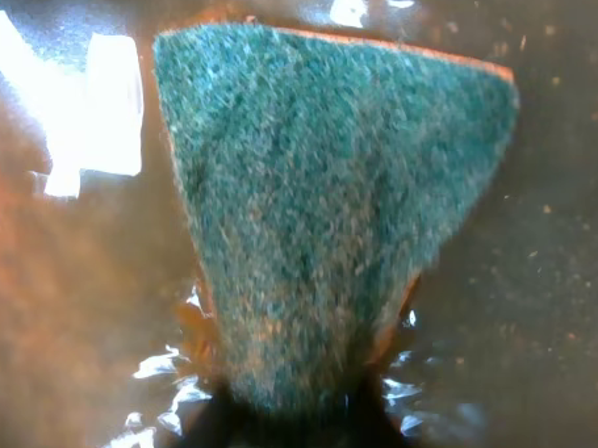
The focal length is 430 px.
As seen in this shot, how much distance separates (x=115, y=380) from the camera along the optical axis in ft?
0.362

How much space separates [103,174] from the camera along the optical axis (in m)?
0.095

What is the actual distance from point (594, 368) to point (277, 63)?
10.3 cm

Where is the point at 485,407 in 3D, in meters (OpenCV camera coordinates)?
(0.048, 0.047, 0.109)

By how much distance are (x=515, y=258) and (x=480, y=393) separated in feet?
0.121

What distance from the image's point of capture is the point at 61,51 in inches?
3.44

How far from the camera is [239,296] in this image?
94 millimetres

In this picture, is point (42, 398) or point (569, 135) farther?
point (42, 398)

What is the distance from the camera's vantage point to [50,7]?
85mm

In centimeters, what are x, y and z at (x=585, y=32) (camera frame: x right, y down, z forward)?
(5.6, -3.7, 8.2)

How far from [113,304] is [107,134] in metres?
0.041

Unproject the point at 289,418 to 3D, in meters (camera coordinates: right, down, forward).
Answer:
(-0.002, 0.040, 0.087)

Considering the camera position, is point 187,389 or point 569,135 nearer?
point 569,135

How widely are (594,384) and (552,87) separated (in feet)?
0.241

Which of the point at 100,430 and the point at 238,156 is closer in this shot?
the point at 238,156

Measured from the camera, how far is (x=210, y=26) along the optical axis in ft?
0.271

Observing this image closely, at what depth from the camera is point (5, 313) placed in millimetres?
106

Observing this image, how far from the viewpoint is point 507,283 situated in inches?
3.87

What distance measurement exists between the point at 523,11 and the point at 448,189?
37 millimetres

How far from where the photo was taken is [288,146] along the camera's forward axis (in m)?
0.085

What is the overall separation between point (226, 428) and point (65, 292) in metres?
0.057
